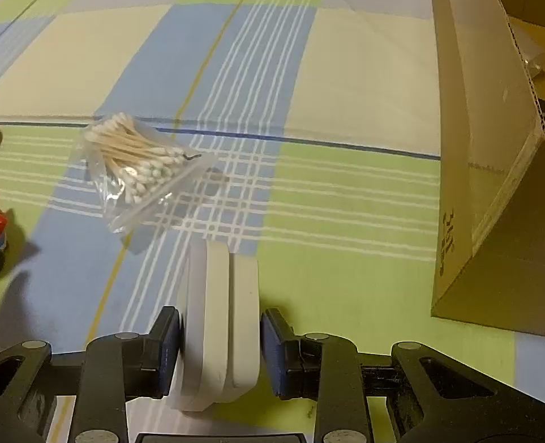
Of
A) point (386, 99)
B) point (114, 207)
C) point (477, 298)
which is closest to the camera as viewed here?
point (477, 298)

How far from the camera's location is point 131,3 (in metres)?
0.387

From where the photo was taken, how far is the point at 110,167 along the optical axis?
0.242 meters

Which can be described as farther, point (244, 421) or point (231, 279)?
point (244, 421)

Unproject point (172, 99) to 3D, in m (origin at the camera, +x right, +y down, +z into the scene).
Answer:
(-0.072, -0.090, 0.298)

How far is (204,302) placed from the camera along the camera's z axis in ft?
0.427

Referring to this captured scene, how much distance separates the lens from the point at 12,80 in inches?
13.24

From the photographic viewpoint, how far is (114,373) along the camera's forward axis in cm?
7.7

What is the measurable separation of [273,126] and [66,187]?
0.145 meters

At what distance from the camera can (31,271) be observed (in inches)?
8.87

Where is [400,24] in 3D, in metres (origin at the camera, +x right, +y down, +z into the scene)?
(0.120, -0.174, 0.340)

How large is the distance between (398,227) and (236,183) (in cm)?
9.9

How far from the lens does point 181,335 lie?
0.433 ft

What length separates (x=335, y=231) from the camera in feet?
0.763

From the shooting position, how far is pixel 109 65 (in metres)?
0.329

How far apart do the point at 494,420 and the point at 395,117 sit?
0.804 ft

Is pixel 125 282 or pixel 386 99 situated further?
pixel 386 99

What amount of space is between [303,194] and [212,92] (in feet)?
0.370

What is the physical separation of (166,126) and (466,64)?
0.651 ft

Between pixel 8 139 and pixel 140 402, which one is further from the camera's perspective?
pixel 8 139

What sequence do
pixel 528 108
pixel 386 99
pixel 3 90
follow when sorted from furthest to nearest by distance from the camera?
pixel 3 90 > pixel 386 99 > pixel 528 108

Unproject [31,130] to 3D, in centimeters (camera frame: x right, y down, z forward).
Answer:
(-19.1, -7.4, 29.5)

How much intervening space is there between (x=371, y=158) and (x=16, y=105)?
0.299 meters
